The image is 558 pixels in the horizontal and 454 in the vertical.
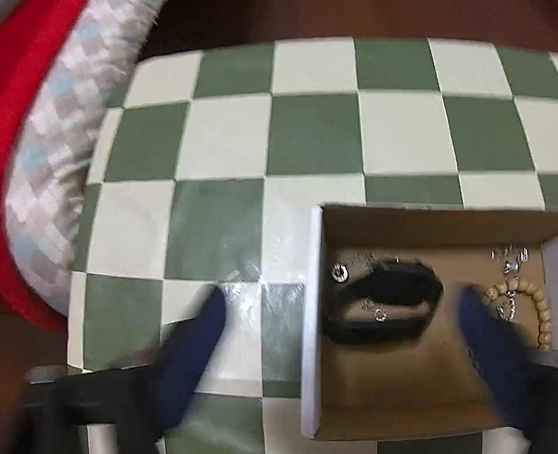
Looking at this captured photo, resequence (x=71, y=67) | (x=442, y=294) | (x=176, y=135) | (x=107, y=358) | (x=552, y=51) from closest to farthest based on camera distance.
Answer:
(x=442, y=294)
(x=107, y=358)
(x=176, y=135)
(x=71, y=67)
(x=552, y=51)

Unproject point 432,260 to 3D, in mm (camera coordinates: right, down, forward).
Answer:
(107, 25, 230)

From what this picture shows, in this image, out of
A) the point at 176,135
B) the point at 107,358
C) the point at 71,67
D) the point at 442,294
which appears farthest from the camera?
the point at 71,67

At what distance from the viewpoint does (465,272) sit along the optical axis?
22.5 cm

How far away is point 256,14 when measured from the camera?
944 millimetres

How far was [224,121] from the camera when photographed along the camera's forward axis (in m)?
0.292

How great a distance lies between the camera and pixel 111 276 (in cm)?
26.4

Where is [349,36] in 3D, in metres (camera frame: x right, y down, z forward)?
(0.183, -0.530, 0.870)

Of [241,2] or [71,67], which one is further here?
[241,2]

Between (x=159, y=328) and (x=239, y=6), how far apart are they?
1.055 metres

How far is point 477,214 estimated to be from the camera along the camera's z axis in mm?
175

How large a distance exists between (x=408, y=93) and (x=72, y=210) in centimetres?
33.6

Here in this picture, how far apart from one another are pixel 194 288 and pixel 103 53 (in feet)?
1.039

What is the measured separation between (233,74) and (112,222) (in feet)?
0.566

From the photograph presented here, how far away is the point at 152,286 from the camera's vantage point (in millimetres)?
257

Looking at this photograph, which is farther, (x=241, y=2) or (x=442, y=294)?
(x=241, y=2)

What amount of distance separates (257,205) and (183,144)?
0.090 metres

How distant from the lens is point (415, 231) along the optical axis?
206mm

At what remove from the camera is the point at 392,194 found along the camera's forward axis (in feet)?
0.826

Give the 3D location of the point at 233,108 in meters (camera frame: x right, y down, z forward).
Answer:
(-0.042, -0.102, 0.295)

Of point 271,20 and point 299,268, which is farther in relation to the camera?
point 271,20

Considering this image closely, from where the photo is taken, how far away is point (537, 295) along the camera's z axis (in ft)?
0.674

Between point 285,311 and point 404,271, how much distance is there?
0.085 m
